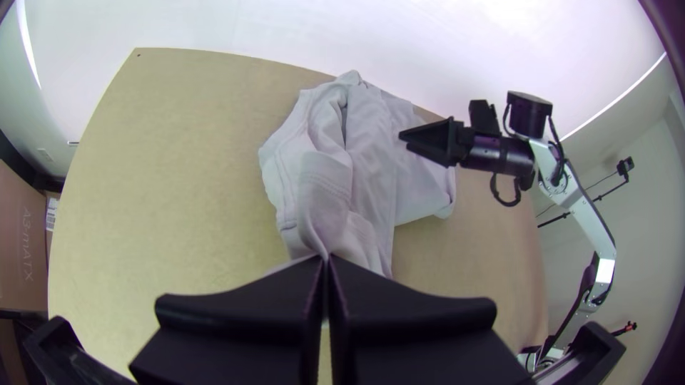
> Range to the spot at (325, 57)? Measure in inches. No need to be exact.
17 in
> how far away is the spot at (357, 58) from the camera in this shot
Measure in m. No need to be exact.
0.44 m
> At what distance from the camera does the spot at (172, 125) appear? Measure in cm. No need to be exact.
29 cm
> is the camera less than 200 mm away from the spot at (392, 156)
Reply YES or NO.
NO
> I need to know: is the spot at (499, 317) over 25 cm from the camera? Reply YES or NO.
YES
